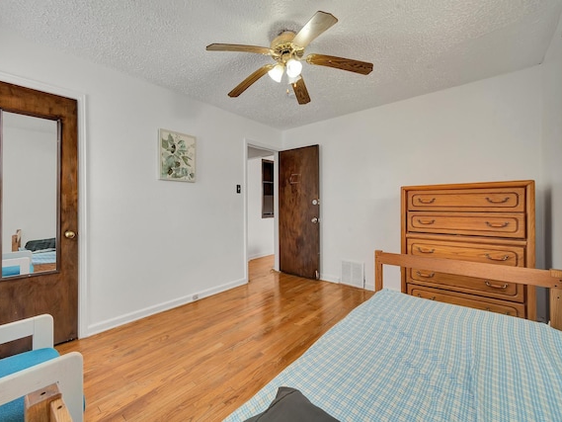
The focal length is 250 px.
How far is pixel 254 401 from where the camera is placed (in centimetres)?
79

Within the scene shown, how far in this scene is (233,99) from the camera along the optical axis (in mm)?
2930

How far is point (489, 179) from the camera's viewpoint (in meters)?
2.62

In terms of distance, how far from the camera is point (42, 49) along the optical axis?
6.14ft

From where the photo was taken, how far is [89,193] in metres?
2.12

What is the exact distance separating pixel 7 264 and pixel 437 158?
4.07 meters

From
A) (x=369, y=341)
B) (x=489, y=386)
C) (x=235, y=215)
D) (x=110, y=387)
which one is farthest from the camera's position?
(x=235, y=215)

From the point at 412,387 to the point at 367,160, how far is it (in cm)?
290

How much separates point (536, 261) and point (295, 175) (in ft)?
9.30

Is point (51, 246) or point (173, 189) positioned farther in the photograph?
point (173, 189)

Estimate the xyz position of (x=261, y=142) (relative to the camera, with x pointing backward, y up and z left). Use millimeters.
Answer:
(-3810, 1047, 313)

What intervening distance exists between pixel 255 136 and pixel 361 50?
1.97 metres

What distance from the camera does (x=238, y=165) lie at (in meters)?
3.45

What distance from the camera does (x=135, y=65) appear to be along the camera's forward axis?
220 centimetres

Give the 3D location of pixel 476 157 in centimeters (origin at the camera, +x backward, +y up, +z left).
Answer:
(-269, 56, -203)

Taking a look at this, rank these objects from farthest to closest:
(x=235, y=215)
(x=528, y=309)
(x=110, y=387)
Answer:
(x=235, y=215)
(x=528, y=309)
(x=110, y=387)

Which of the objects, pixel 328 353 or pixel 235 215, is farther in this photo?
pixel 235 215

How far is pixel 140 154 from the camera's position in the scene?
2.45 meters

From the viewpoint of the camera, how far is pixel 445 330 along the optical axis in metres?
1.25

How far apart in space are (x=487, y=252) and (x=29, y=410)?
276 cm

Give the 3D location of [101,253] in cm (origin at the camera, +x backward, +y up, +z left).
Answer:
(-219, -38, 163)

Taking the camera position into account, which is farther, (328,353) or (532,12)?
(532,12)

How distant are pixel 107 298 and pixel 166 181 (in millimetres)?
1263
